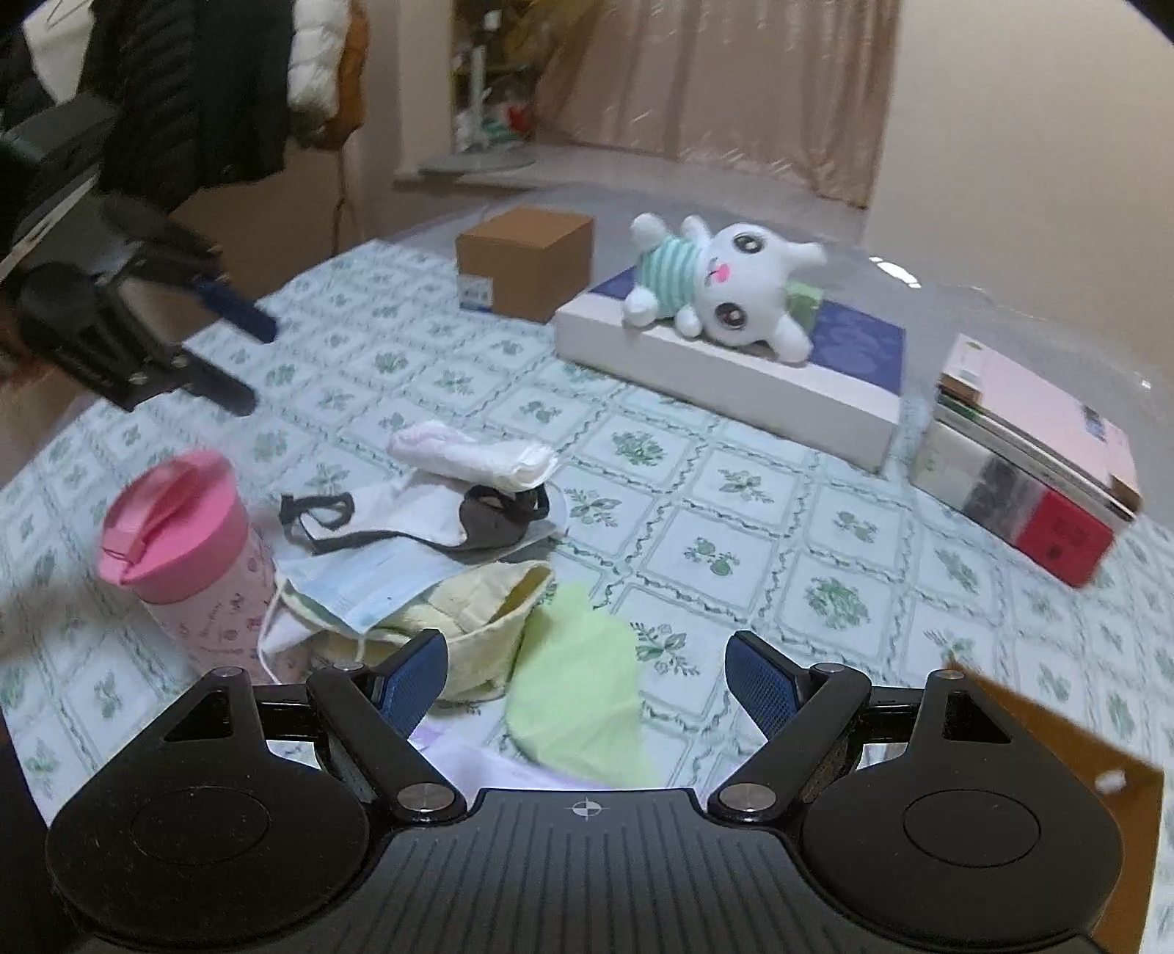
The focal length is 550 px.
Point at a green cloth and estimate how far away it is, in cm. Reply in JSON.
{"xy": [572, 704], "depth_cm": 29.9}
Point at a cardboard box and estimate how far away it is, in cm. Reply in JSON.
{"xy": [523, 263], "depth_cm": 58.8}
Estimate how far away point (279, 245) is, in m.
1.323
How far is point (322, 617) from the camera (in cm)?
26.9
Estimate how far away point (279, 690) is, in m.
0.085
